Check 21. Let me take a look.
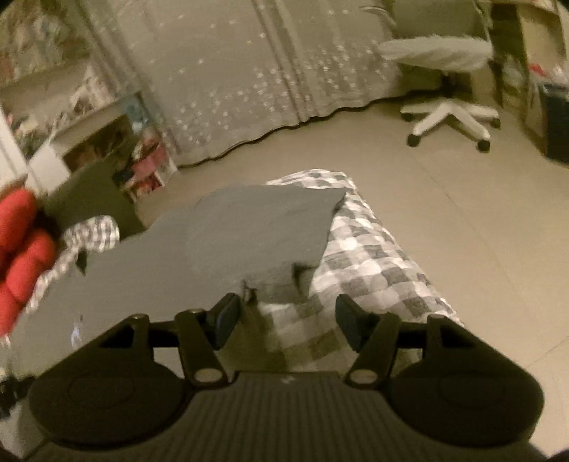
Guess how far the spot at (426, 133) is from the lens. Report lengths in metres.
1.06 m.

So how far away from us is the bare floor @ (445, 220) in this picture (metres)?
0.67 m.

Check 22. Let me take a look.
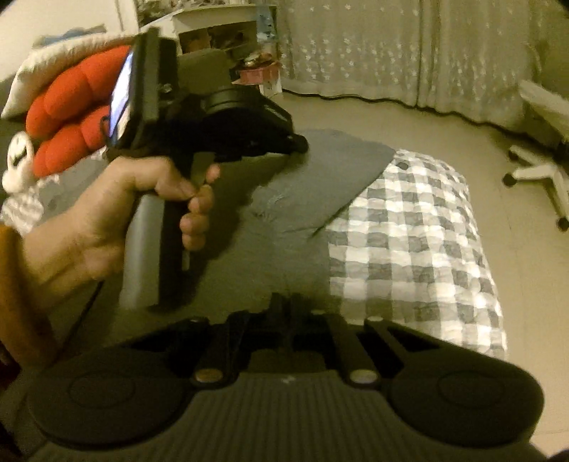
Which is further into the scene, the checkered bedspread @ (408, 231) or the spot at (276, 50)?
The spot at (276, 50).

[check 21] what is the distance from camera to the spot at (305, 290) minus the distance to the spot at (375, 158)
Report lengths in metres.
-0.90 m.

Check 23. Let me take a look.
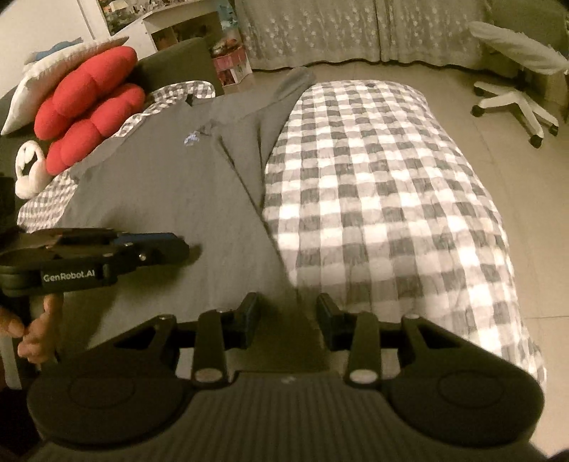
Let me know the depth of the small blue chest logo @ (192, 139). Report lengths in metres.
0.35 m.

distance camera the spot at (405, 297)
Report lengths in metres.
0.15 m.

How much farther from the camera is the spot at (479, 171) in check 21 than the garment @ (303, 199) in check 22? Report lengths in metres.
0.51 m.

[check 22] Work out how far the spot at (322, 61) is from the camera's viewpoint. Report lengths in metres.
1.44 m.

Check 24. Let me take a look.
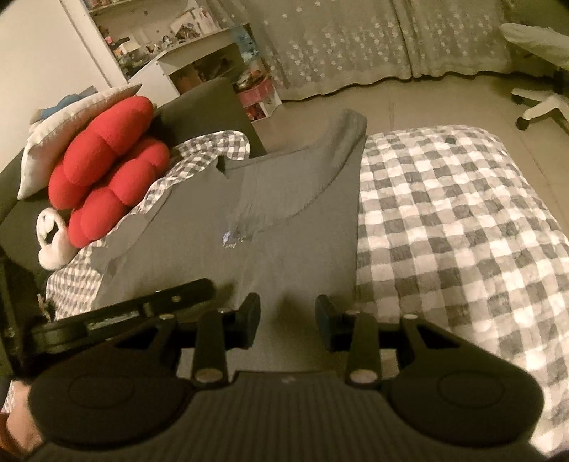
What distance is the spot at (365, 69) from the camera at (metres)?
1.41 m.

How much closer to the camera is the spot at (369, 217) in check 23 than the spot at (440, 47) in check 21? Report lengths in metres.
0.46 m.

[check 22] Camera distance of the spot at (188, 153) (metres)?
0.17 m.

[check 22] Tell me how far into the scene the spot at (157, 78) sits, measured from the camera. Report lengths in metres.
0.12 m.

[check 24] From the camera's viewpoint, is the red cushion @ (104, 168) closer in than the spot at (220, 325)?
No.

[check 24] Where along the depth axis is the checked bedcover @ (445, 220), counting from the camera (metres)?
0.20 m.

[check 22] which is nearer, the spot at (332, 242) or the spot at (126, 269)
The spot at (126, 269).

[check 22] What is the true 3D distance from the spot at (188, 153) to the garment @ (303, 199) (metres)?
0.11 m.

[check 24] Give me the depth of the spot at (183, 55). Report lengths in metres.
0.99 m.

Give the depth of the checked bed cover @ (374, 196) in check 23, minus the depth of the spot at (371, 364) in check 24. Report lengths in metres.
0.15 m.

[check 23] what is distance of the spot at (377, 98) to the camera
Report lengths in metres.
0.32 m.

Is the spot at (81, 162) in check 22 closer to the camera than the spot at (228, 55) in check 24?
Yes.

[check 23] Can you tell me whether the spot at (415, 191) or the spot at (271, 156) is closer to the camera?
The spot at (415, 191).

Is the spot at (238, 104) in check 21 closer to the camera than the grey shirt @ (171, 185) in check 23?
No.

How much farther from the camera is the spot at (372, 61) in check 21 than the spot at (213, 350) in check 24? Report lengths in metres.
1.26 m.

